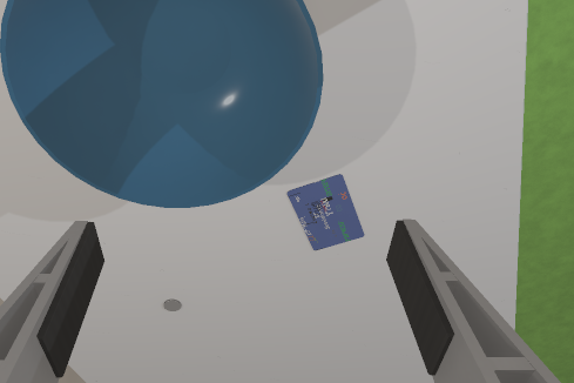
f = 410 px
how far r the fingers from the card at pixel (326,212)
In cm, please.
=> 31.4 cm
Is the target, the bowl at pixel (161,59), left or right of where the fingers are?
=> left
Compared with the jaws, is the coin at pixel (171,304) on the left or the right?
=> left
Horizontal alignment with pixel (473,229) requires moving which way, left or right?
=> right
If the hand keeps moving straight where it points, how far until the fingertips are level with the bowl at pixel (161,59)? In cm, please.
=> 22.4 cm
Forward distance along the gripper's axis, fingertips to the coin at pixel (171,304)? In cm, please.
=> 22.2 cm
